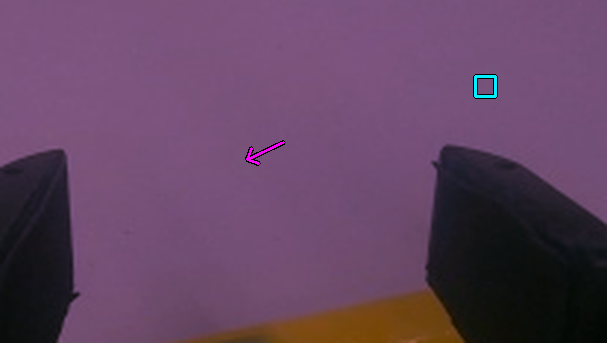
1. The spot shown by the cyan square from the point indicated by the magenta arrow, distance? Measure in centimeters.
approx 8.0 cm
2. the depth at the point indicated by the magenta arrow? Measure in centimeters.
About 19.2 cm.
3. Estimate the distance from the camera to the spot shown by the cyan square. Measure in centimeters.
Maybe 21.2 cm.
